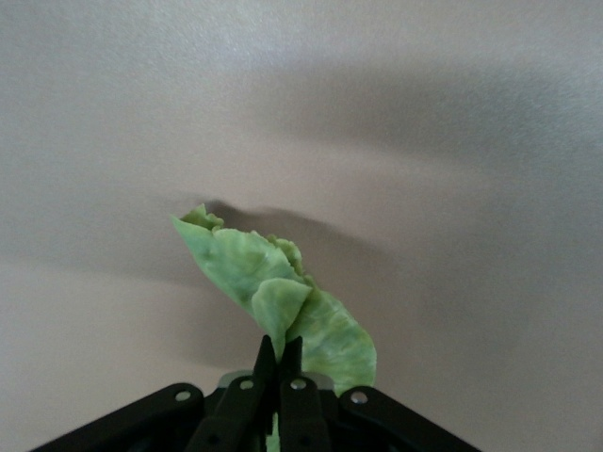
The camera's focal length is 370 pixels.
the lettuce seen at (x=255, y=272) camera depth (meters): 0.163
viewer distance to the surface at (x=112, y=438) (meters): 0.093
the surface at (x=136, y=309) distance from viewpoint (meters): 0.224
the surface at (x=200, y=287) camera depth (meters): 0.215
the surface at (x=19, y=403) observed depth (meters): 0.267
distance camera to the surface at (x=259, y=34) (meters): 0.159
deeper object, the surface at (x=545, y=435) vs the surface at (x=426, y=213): surface at (x=545, y=435)
